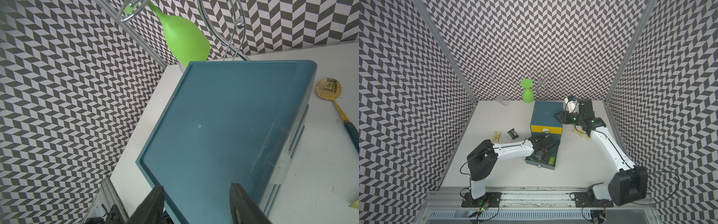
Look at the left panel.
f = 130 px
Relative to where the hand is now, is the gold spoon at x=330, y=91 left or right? Right
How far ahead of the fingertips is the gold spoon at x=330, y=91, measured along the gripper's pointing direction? Roughly 21.1 cm
